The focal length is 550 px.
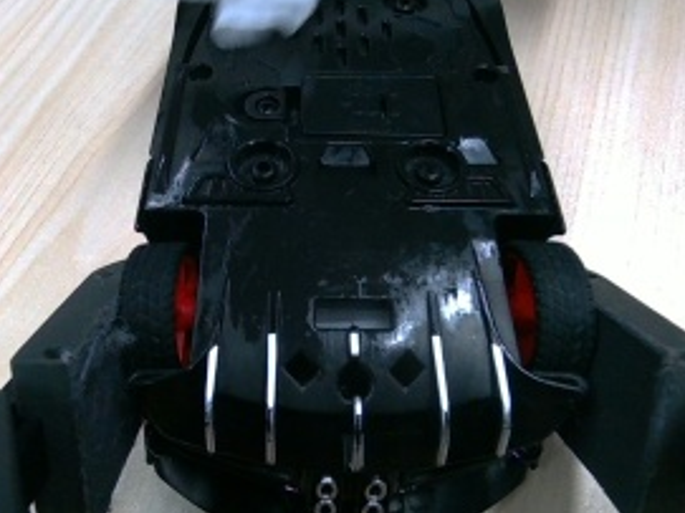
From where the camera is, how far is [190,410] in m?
0.068

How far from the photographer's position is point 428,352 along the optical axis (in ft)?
0.223

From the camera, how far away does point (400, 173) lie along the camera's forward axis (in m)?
0.081

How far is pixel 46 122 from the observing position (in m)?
0.148

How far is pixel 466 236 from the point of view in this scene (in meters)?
0.077

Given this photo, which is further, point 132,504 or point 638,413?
point 132,504

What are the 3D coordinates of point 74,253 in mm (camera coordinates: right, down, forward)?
(-65, -1, 127)

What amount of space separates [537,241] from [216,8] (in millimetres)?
68

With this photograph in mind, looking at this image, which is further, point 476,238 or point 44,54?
point 44,54

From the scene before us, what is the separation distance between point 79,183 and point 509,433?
119 millimetres

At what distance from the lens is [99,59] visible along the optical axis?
6.23 inches

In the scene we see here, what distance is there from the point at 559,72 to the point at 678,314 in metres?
0.067

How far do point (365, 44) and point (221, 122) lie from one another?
0.096 ft

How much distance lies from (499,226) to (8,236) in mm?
118

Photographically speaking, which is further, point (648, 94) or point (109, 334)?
point (648, 94)

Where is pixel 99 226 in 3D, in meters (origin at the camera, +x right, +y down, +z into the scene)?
(-0.060, -0.008, 0.131)

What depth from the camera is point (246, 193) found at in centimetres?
7.9

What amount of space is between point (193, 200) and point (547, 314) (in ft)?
0.166

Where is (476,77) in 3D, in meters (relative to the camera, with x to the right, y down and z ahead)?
(0.022, -0.030, 0.094)

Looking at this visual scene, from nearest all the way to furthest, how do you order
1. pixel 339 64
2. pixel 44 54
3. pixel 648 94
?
pixel 339 64 < pixel 648 94 < pixel 44 54

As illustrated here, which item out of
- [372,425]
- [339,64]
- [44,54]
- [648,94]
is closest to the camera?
[372,425]

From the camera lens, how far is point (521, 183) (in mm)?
82

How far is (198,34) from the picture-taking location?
0.097 m
